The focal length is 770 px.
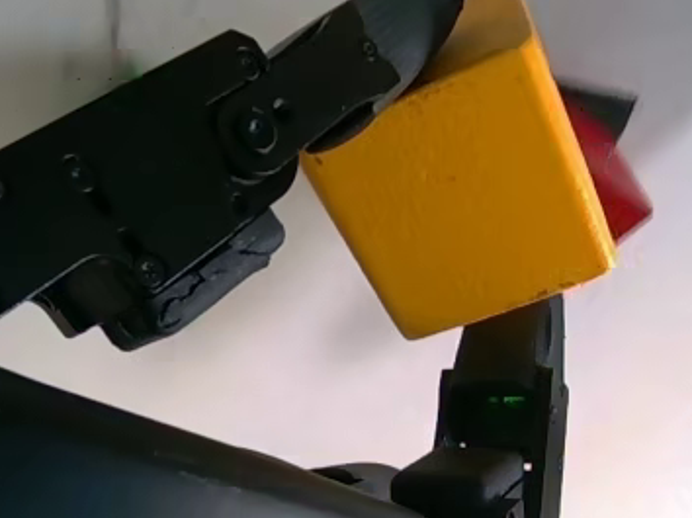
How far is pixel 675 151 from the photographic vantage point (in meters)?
0.311

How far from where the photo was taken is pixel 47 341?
1.083 feet

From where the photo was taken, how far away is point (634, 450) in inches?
19.63

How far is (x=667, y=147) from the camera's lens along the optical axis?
309mm

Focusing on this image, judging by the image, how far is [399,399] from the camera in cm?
40.8

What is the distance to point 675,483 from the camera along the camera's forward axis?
21.53 inches

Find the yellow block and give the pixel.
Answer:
(470, 167)

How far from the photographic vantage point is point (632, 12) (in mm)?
264

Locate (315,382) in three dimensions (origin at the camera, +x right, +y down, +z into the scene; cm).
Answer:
(-1.5, 6.2, 38.5)

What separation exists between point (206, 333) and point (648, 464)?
0.342 m

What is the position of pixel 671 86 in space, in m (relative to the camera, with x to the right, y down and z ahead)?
(0.122, -0.064, 0.288)

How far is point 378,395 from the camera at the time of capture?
40.2 cm
